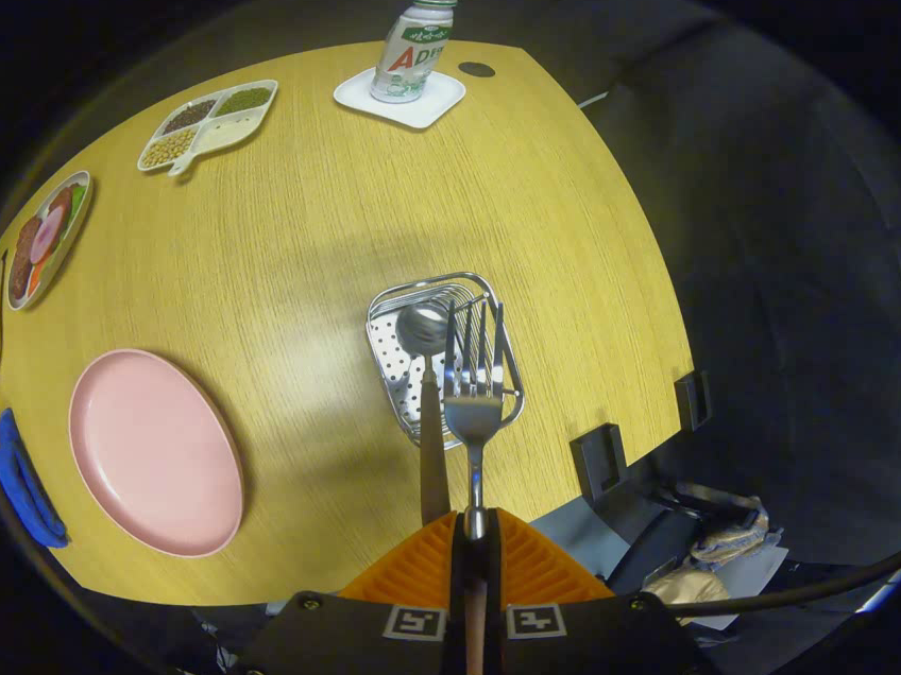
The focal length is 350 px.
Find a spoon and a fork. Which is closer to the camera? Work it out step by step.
Spoon: at (423, 316), depth ~ 26.5 cm
Fork: at (475, 433), depth ~ 14.2 cm
Compare the depths: 14.2 < 26.5
Answer: fork
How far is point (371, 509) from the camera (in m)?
0.271
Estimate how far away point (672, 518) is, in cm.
84.2
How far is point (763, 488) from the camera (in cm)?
62.2
